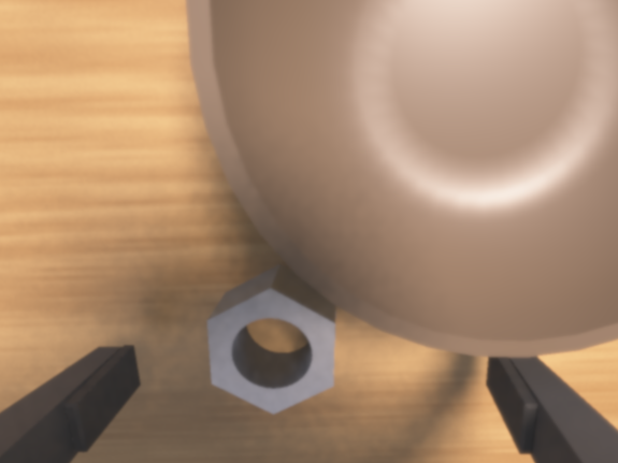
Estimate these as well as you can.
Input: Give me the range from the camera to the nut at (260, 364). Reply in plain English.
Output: Close to 96 mm.
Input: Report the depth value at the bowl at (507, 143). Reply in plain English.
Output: 80 mm or so.
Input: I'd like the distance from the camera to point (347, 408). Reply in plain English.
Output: Around 105 mm.
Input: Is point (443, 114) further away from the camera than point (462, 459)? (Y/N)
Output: N.
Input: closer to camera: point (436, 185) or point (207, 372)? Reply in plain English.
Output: Point (436, 185), it seems.
